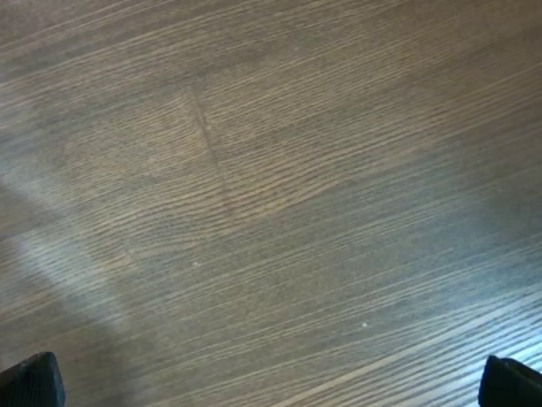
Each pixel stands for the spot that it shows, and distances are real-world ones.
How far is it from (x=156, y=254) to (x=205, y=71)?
129 millimetres

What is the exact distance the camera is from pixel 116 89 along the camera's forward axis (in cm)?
30.0

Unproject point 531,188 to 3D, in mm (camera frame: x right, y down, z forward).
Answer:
(182, -10, 298)

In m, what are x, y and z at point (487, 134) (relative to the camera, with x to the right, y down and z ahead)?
(0.151, -0.048, 0.300)

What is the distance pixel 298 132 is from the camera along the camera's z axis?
0.299m

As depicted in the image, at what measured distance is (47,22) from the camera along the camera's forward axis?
303 millimetres

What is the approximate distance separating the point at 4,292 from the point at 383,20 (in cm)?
31.7

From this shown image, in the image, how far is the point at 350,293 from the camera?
11.50 inches

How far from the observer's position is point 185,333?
0.290 meters

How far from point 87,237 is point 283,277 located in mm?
134

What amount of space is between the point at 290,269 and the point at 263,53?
0.149m

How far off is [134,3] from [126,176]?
0.120 metres

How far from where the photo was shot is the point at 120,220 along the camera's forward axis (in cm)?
29.4

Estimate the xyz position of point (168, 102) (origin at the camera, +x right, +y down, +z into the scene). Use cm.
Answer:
(-6.9, -6.8, 30.0)

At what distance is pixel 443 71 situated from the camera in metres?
0.303

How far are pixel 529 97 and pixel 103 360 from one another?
34.4 cm

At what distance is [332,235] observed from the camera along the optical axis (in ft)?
0.967

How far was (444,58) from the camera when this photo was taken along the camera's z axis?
30.4 cm
